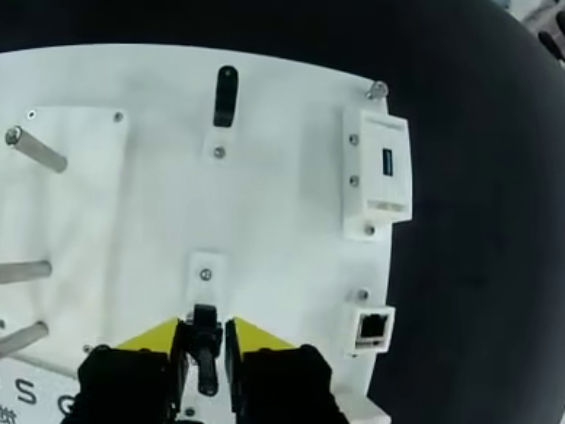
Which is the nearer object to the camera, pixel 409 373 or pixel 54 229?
pixel 54 229

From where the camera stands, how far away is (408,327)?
0.15 meters

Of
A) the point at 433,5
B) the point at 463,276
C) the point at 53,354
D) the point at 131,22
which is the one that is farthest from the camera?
the point at 433,5

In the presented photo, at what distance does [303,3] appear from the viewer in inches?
6.57

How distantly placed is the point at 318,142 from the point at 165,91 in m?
0.08

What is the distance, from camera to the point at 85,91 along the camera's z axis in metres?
0.12

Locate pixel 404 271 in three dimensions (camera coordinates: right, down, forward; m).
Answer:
(0.066, 0.031, 0.155)

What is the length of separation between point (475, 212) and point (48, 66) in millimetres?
272

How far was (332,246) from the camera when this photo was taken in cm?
14.1

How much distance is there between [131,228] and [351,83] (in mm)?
134

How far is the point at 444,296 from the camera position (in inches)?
6.33

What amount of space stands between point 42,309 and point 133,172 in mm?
79

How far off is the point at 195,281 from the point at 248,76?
10.2 cm

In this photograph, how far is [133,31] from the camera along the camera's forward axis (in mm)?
139

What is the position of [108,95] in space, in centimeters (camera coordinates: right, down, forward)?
(-8.3, -5.9, 12.6)

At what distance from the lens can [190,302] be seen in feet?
0.40

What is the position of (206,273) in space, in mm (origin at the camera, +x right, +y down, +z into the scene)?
(-32, 26, 126)

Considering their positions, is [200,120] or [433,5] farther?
[433,5]

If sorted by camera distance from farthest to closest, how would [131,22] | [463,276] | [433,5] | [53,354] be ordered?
[433,5] > [463,276] > [131,22] > [53,354]

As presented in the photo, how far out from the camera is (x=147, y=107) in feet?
0.43

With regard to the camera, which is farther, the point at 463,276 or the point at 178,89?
the point at 463,276

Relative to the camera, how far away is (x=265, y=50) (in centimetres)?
15.5

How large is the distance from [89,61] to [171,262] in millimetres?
115
